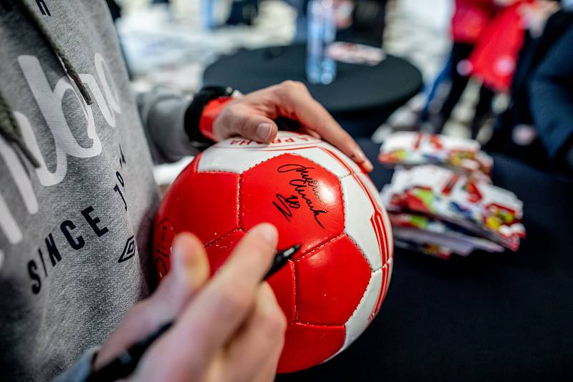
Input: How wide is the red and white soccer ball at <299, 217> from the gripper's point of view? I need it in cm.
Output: Approximately 19.5 cm.
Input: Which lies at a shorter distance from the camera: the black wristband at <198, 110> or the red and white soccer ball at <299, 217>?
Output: Closer: the red and white soccer ball
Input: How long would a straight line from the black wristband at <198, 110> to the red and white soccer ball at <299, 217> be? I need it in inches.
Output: That's roughly 8.9 in.
